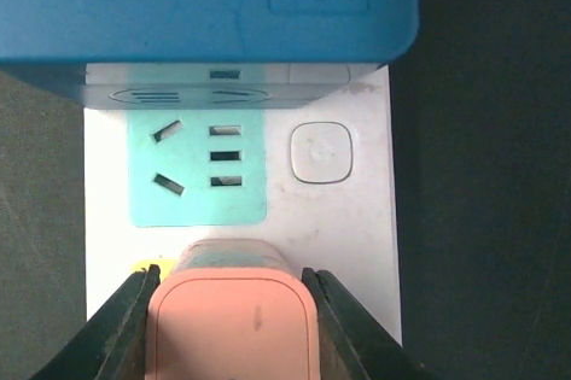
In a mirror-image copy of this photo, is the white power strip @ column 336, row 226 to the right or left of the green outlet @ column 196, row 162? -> left
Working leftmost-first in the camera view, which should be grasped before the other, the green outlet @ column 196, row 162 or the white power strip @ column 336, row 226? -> the green outlet
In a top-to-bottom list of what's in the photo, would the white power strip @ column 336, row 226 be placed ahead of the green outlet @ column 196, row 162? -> no
